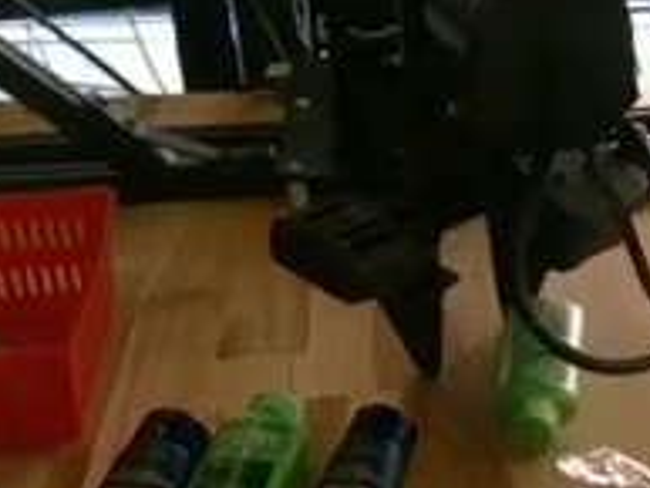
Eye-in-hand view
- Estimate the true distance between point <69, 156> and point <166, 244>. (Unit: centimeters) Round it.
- 11 centimeters
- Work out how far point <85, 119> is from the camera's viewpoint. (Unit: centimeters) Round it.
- 71 centimeters
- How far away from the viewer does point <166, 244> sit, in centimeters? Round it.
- 67 centimeters
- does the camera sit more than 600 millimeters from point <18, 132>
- yes
